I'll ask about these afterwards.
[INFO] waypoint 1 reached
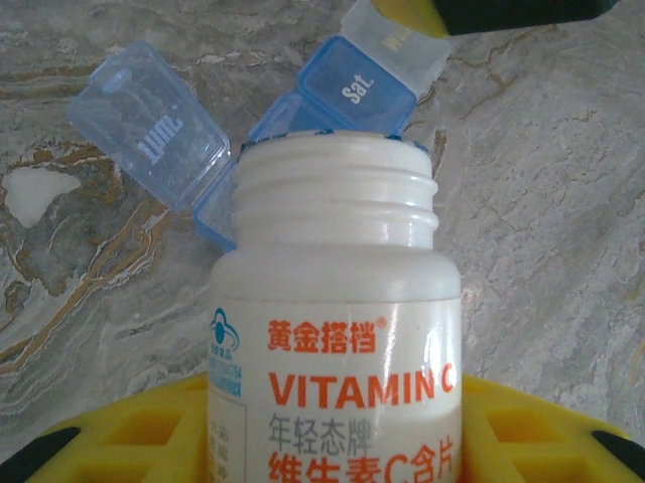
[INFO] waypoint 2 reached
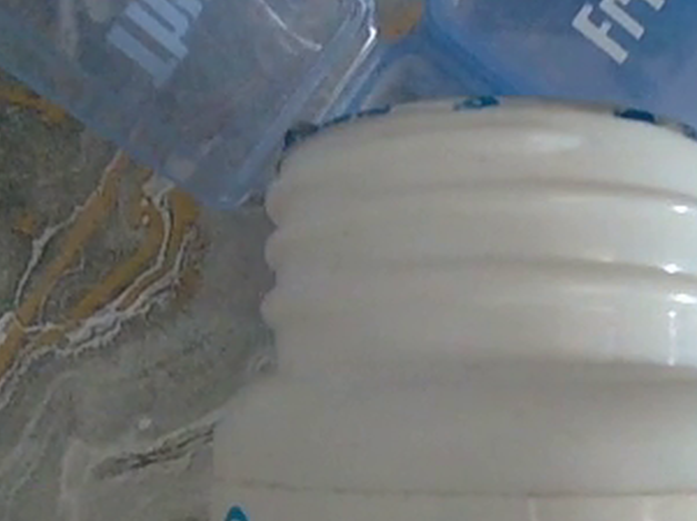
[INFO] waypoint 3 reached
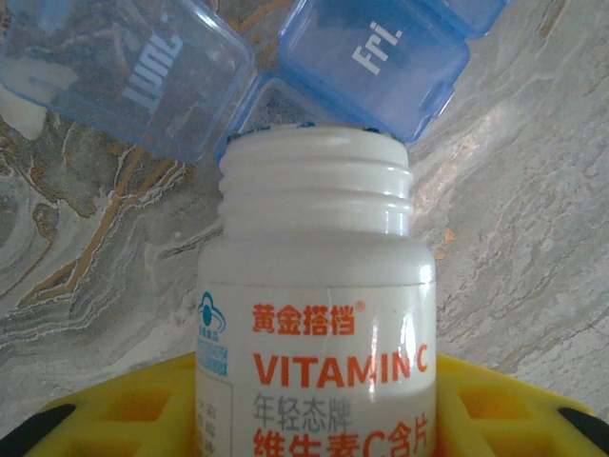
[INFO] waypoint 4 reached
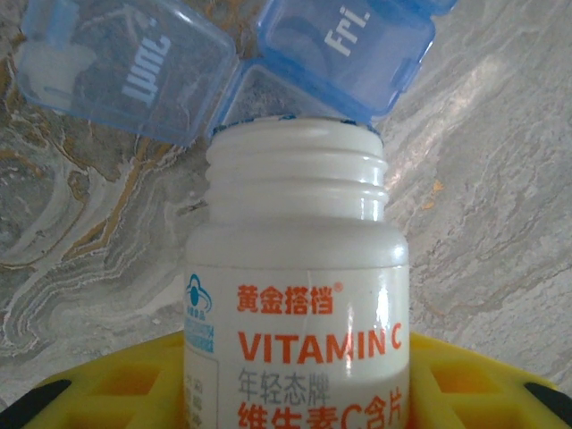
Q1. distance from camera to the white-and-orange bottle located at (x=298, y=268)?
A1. 2.2 in.

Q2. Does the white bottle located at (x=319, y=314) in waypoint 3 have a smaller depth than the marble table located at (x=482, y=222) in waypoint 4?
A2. Yes.

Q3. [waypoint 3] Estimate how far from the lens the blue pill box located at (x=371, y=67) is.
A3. 3.3 in.

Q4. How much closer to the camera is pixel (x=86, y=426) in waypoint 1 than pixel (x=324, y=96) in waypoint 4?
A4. 1.1 in.

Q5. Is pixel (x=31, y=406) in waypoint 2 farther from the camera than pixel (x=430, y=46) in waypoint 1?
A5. No.

